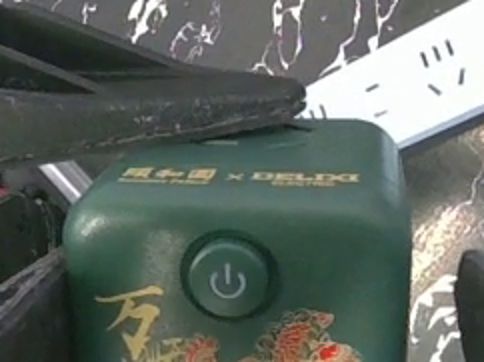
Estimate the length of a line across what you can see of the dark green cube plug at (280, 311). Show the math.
Real size ≈ 5.4 cm
Endpoints: (73, 311), (407, 311)
Apparent size = 407 - 73 = 334 px
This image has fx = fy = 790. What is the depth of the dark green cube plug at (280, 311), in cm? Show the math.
Depth = focal length × real size / apparent size = 790 × 5.4 / 334 = 12.8 cm
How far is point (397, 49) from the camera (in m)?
0.355
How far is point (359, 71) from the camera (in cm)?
36.8
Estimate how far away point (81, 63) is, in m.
0.179
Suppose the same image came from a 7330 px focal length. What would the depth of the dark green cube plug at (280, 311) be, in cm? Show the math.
Depth = focal length × real size / apparent size = 7330 × 5.4 / 334 = 118.5 cm
